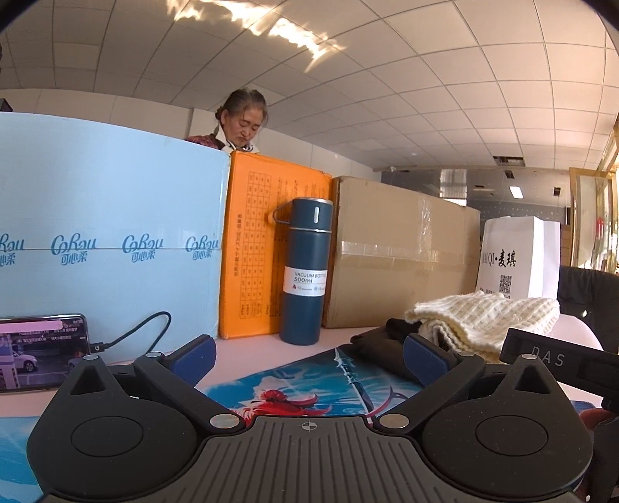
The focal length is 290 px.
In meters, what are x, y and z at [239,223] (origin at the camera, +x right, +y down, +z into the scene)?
(-0.107, -0.064, 0.420)

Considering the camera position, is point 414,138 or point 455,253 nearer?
point 455,253

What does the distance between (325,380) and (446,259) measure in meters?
0.43

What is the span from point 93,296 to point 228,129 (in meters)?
0.91

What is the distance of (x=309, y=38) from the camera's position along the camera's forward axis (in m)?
2.00

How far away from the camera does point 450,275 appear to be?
61.8cm

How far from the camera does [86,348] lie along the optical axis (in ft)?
0.74

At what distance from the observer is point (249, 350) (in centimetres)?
39.6

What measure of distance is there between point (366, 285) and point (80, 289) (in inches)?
18.31

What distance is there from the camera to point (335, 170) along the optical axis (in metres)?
5.38

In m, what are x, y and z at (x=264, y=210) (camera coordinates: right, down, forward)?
(-0.073, -0.089, 0.446)

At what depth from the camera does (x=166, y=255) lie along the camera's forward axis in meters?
0.33

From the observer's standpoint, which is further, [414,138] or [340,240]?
[414,138]

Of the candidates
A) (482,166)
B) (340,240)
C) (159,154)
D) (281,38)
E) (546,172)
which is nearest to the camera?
(159,154)

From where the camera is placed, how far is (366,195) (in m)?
0.52

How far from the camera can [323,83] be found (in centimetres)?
286.4

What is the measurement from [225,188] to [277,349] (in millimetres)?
247

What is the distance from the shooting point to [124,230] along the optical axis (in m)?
0.28

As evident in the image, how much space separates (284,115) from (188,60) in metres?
1.82

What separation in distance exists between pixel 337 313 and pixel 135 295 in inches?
13.83

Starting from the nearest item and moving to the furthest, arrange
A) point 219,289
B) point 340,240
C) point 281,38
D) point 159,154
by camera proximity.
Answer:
point 159,154 < point 219,289 < point 340,240 < point 281,38

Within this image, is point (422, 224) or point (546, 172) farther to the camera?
point (546, 172)

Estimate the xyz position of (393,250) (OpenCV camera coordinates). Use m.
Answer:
(0.163, -0.032, 0.552)
